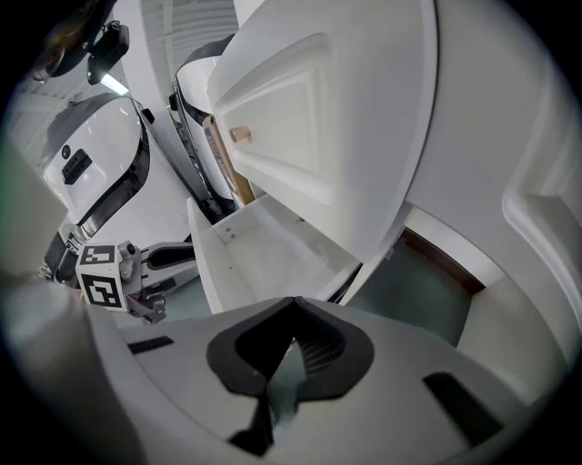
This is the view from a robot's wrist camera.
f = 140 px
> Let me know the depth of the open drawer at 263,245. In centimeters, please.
Approximately 39.9 centimeters.
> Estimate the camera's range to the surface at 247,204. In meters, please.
The camera is 0.413 meters from the surface at 247,204.
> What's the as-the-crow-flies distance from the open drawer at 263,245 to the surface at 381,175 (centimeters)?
Roughly 36.6 centimeters.
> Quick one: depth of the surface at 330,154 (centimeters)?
Roughly 9.1 centimeters.
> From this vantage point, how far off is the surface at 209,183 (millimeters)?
About 878 millimeters.
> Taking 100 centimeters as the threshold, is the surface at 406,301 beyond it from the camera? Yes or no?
No
